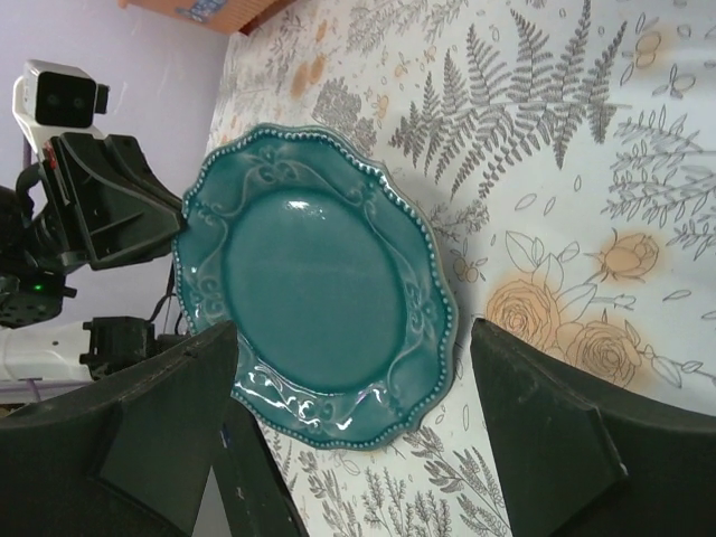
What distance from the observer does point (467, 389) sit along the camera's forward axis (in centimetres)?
22.5

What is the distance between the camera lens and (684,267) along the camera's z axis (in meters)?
0.151

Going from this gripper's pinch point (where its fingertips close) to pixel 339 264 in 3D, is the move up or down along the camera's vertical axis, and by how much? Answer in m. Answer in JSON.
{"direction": "up", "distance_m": 0.024}

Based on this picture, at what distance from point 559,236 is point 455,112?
105 mm

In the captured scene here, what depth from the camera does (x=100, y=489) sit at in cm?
7.0

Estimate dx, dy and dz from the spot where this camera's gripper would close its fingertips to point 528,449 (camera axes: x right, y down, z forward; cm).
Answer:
(4.0, 2.1, -5.1)

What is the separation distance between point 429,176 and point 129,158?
228 mm

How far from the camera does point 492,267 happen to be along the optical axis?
221 mm

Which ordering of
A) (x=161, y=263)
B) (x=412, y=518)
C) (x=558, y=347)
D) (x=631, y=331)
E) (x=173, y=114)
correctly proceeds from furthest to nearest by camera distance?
(x=161, y=263), (x=173, y=114), (x=412, y=518), (x=558, y=347), (x=631, y=331)

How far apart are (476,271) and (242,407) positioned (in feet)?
1.173

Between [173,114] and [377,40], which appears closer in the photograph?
[377,40]

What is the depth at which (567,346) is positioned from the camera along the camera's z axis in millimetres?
183

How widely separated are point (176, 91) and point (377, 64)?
56.8cm

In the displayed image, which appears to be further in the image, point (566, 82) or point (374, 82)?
point (374, 82)

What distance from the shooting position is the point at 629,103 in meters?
0.172

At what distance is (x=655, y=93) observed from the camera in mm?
165

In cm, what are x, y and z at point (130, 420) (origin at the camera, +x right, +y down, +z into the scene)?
(-4.1, 2.7, 7.9)

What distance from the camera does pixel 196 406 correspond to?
0.110m

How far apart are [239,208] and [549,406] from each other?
228 mm

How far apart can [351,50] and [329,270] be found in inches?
8.69

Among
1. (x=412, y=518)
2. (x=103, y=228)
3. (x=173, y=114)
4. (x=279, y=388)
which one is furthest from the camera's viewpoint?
(x=173, y=114)

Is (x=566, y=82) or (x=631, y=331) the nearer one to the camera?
(x=631, y=331)

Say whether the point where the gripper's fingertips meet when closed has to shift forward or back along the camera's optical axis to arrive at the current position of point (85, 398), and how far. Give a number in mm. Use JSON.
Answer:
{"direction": "back", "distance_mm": 68}

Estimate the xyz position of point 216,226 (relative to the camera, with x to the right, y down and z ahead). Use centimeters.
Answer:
(-9.2, -3.0, 28.5)

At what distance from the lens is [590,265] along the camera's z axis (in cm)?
17.8

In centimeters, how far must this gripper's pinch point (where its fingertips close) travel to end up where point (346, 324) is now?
10.7

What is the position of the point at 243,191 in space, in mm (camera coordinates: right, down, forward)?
(-70, -49, 266)
